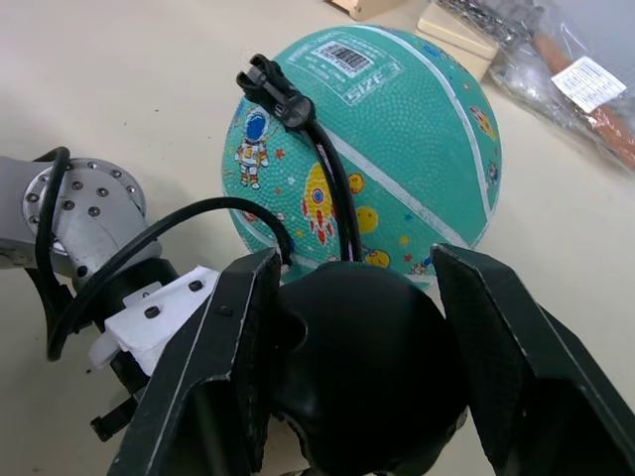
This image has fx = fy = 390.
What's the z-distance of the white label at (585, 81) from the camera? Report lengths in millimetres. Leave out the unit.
451
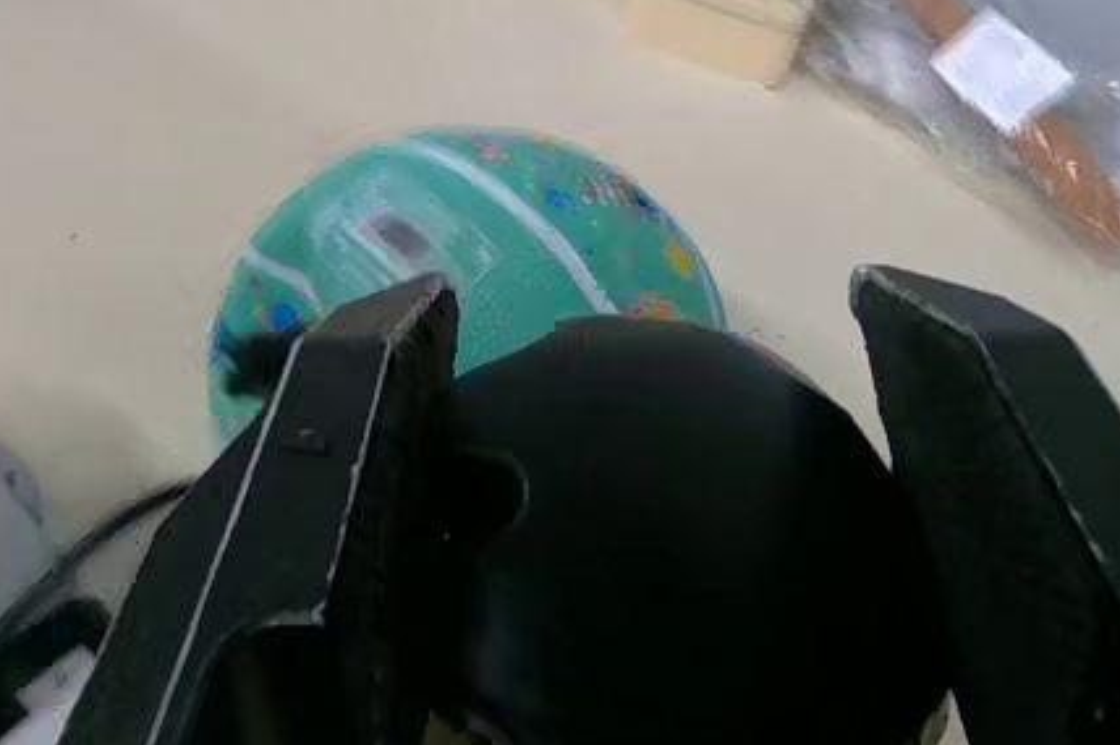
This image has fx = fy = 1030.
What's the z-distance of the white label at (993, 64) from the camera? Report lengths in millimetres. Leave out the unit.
562
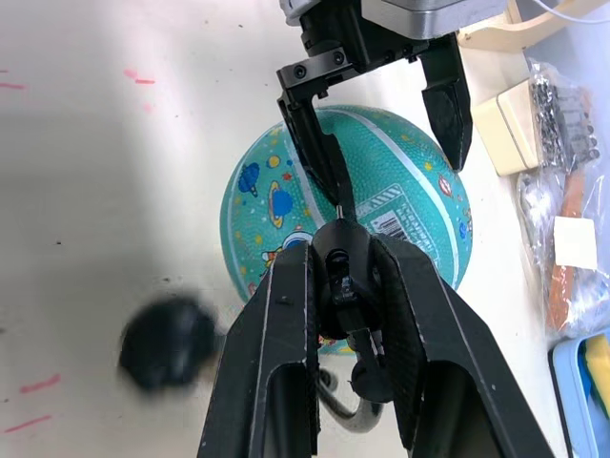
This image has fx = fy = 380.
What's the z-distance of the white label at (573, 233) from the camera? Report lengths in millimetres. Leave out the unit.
480
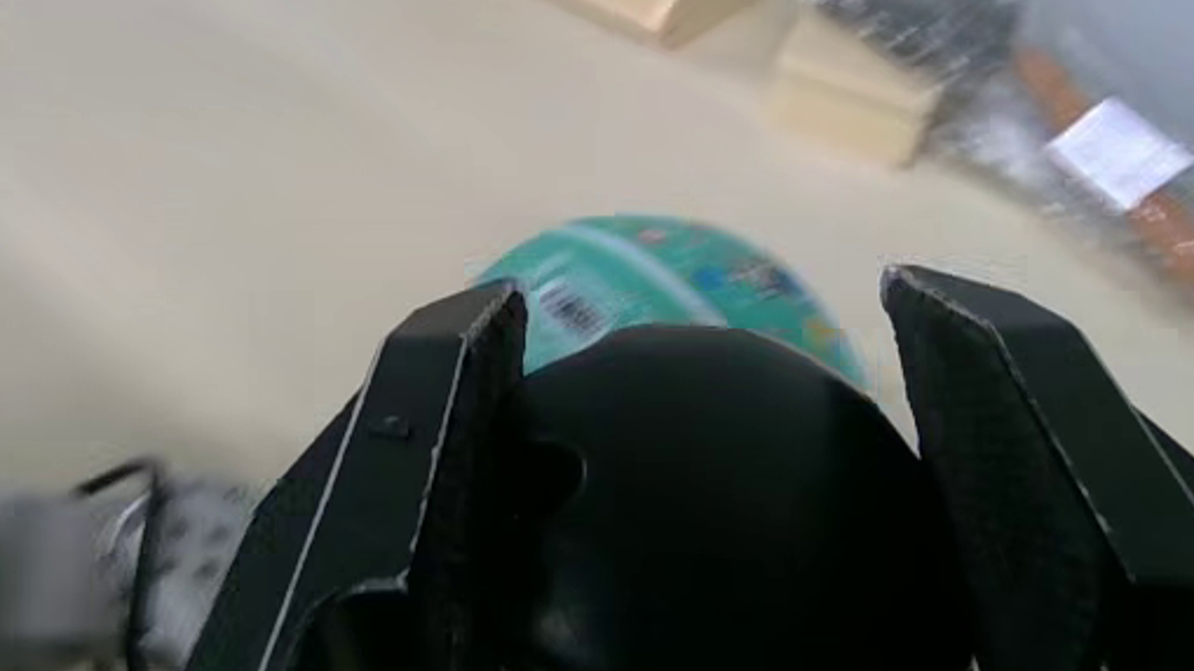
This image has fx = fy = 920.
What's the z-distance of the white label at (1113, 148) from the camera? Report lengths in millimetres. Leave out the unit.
545
